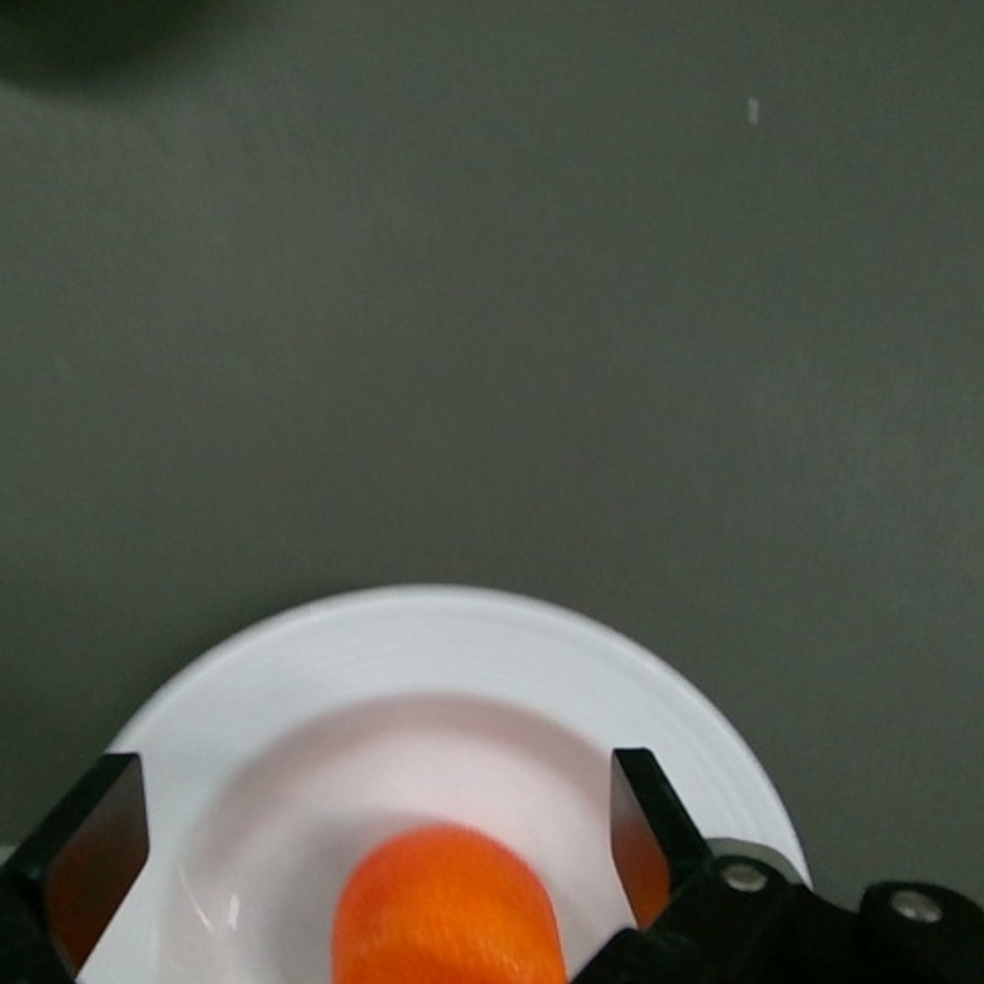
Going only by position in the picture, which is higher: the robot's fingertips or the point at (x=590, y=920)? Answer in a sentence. In the picture, the robot's fingertips appear higher than the point at (x=590, y=920).
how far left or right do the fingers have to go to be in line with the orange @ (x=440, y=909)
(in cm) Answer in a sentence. Seen from the wrist camera, the orange @ (x=440, y=909) is offset from the fingertips by 1.3 cm right.
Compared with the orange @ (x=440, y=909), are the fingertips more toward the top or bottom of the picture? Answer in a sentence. The fingertips are nearer the top of the picture than the orange @ (x=440, y=909).
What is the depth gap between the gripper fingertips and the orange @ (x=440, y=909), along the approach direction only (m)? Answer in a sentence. Depth-wise, along the approach, the orange @ (x=440, y=909) lies in front of the fingers by 0.036 m.
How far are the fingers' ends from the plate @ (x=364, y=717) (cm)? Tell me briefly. Straight-line range from the fingertips to the plate @ (x=364, y=717): 7.3 cm.
